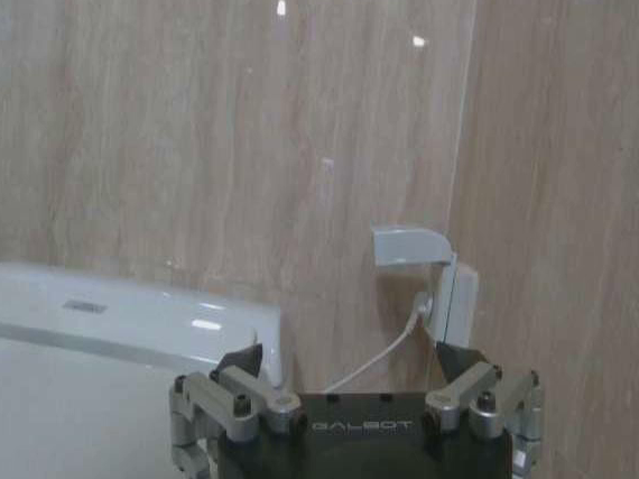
- Looking at this photo, would you say the white wall socket at pixel x=441, y=283 is nearer to the camera than point x=55, y=213?
- yes
- Which one is less deep in the scene, point x=203, y=321 or point x=483, y=241? Tell me briefly.
- Between point x=203, y=321 and point x=483, y=241, the one that comes first in depth is point x=203, y=321.
- For this image, is the camera closer to point x=585, y=412 or not, when compared with point x=348, y=28?
- yes
